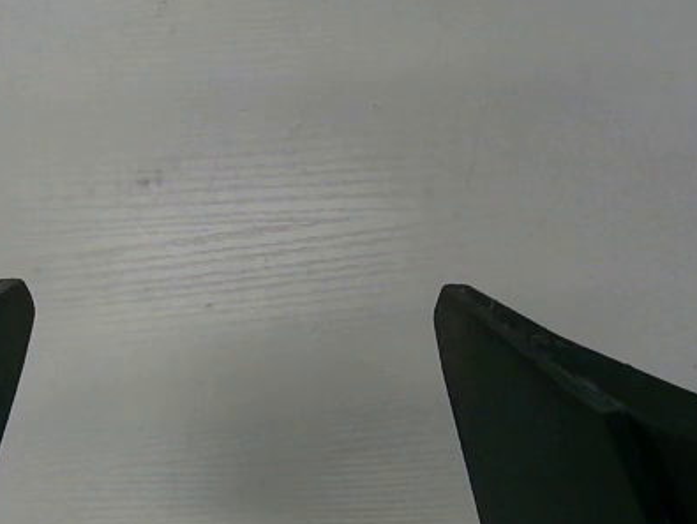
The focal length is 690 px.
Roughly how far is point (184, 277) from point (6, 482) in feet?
0.372

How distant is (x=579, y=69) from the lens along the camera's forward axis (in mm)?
308

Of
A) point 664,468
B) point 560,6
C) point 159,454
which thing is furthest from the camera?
point 560,6

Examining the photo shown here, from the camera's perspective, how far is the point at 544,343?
11.1cm

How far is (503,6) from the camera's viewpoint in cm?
30.7

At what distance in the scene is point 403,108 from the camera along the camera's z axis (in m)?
0.300

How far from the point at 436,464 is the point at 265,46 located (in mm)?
191

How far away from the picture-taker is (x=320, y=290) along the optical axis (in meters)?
0.293

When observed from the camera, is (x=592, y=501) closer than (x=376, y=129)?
Yes

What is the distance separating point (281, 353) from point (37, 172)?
0.132 meters

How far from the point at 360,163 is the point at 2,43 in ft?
0.557

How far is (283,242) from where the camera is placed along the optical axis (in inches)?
11.53

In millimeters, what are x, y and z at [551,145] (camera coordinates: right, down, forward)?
(86, -50, 305)

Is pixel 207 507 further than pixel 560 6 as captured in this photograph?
No

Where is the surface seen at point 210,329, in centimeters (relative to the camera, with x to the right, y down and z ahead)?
(-5.8, 2.8, 28.8)

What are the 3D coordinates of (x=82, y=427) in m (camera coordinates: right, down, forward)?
(-0.112, 0.070, 0.281)

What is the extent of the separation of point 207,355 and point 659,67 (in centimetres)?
23.0

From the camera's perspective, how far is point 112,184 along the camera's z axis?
288 millimetres

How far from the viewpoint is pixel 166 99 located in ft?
0.958

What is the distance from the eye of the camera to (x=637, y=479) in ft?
0.256

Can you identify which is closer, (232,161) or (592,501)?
(592,501)

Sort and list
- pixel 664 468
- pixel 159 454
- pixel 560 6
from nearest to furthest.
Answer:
pixel 664 468
pixel 159 454
pixel 560 6

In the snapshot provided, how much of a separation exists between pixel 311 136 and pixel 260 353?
3.74 inches
